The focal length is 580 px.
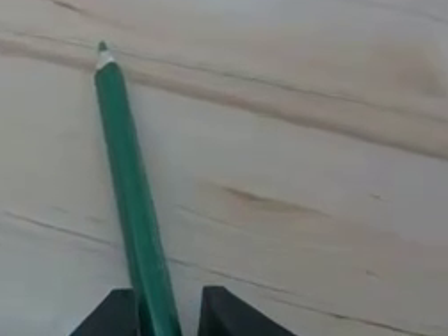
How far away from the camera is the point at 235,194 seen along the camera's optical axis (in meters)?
0.128

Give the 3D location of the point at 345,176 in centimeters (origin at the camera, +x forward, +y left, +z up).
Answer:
(13.5, -2.6, -0.2)

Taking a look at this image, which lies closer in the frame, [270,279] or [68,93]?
[270,279]

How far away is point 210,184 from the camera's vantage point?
0.424 feet

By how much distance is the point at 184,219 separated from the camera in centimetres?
12.3

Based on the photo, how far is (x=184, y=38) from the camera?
157 mm

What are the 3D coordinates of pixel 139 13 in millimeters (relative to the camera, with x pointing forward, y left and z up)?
(162, 24, 43)

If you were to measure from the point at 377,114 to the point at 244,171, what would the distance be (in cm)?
3.7

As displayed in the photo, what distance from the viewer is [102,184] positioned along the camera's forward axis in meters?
0.126

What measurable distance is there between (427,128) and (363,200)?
0.027 meters

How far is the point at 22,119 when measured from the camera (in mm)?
135

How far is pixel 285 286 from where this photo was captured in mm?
116

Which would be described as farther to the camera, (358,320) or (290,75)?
(290,75)

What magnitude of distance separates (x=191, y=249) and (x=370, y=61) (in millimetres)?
73

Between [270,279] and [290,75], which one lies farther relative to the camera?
[290,75]

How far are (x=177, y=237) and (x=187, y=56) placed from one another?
0.055 metres

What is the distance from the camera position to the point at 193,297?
0.369ft

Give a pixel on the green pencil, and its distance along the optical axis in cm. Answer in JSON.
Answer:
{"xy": [143, 272], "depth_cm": 10.9}
